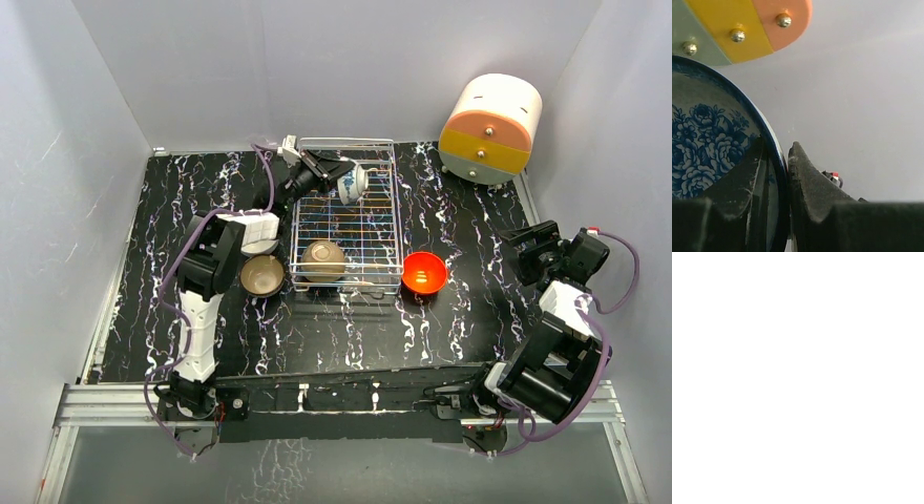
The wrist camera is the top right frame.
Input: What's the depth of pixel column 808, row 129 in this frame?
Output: Approximately 27.8in
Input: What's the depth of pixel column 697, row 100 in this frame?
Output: Approximately 5.8in
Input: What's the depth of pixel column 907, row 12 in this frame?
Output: Approximately 25.8in
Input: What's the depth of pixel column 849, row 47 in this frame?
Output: Approximately 26.4in
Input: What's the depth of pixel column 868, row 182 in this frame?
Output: Approximately 28.7in
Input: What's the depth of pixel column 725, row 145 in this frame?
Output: Approximately 6.1in
